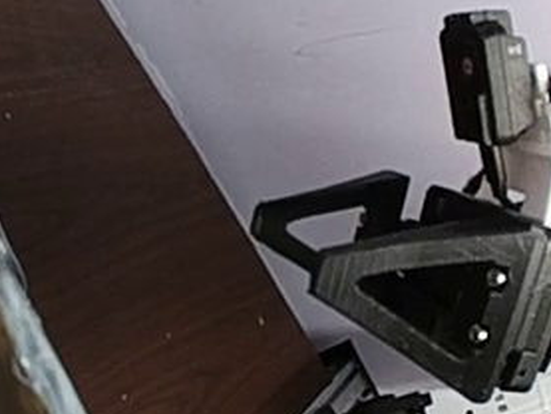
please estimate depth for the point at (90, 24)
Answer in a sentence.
The point at (90, 24) is at a depth of 748 millimeters.

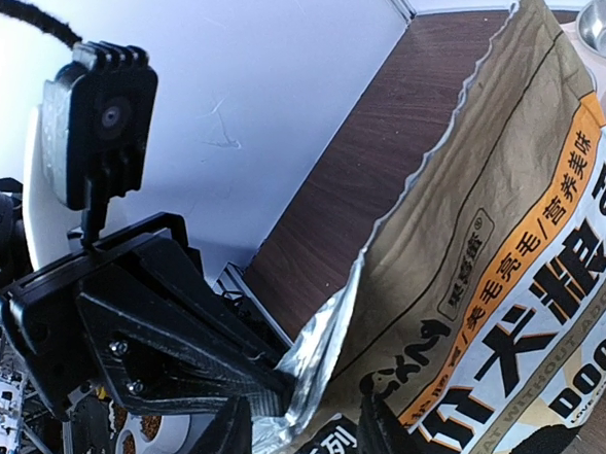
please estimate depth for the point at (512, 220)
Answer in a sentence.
The point at (512, 220) is at a depth of 109 millimeters.

